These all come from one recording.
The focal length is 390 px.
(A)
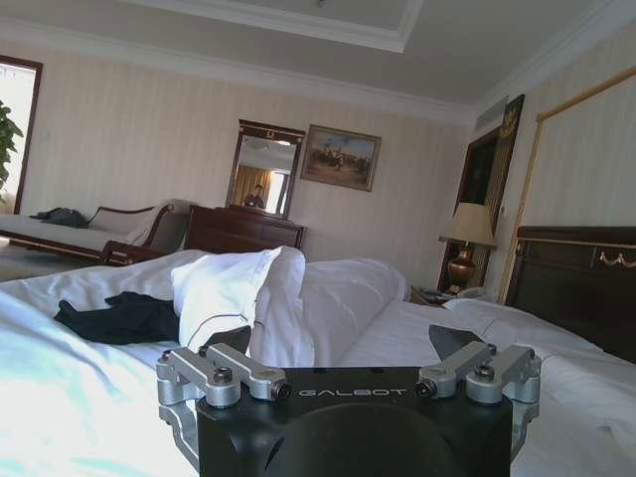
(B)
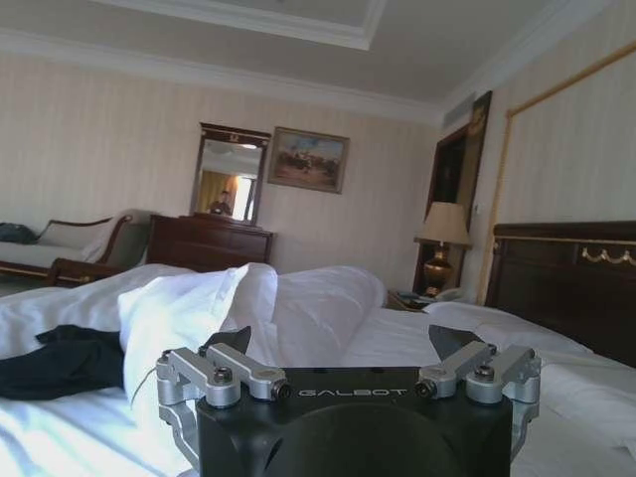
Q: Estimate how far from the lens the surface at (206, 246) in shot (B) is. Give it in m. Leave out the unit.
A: 3.70
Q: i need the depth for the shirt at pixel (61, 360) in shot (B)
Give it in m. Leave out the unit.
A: 0.69
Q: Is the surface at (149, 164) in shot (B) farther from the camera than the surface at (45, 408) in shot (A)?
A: Yes
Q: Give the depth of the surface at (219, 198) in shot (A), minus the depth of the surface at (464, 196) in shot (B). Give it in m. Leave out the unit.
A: 1.13
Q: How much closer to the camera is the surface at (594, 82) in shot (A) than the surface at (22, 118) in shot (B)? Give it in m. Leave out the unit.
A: 1.81
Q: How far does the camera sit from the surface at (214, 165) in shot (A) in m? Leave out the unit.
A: 4.35
